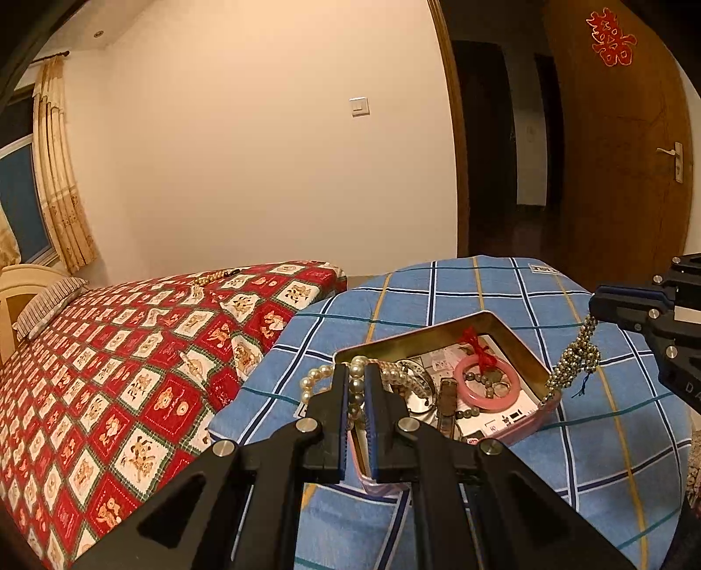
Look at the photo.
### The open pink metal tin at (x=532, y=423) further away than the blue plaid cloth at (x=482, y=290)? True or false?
false

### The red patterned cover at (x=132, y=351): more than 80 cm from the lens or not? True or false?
false

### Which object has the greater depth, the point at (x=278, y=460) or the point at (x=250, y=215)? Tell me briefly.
It would be the point at (x=250, y=215).

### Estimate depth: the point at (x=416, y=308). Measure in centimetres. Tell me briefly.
Somewhere near 38.8 cm.

